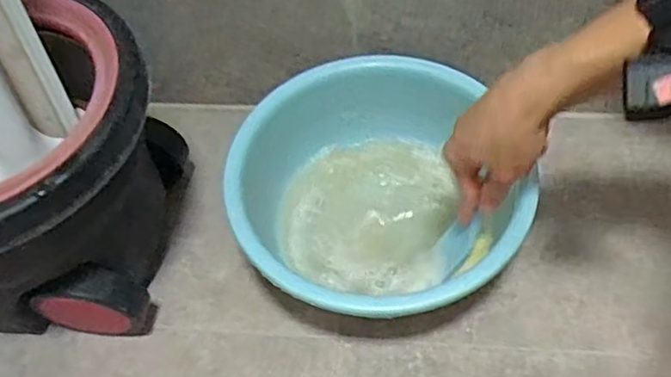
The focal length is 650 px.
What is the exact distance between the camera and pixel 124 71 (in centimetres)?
49.4

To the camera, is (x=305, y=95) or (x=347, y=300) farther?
(x=305, y=95)

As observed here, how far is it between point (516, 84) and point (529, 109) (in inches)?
0.91

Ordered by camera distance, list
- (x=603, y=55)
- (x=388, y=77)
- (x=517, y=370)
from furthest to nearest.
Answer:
(x=388, y=77), (x=517, y=370), (x=603, y=55)

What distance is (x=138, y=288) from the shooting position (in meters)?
0.596

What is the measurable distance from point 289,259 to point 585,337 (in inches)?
11.38

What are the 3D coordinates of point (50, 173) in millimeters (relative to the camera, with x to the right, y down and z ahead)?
(-199, -11, 454)

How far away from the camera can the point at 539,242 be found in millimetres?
660

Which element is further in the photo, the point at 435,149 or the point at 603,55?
the point at 435,149

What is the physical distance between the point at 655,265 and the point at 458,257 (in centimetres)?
21.4

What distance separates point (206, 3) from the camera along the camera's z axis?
0.650 m

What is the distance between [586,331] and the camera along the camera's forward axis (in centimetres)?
61.1

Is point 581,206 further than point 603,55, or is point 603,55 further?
point 581,206

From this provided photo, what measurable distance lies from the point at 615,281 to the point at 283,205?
1.111 ft

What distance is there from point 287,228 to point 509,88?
0.962ft

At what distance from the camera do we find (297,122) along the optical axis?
26.07 inches

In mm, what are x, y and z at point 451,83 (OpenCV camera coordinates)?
(116, -105, 650)

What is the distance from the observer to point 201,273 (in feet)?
2.175

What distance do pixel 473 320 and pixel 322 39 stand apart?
1.060 ft

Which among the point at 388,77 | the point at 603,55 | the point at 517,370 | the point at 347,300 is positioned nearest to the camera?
the point at 603,55

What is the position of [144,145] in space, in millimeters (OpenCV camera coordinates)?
(-187, -42, 634)

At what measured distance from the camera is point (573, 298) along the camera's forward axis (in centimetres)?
62.8

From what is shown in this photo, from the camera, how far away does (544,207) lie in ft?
2.238
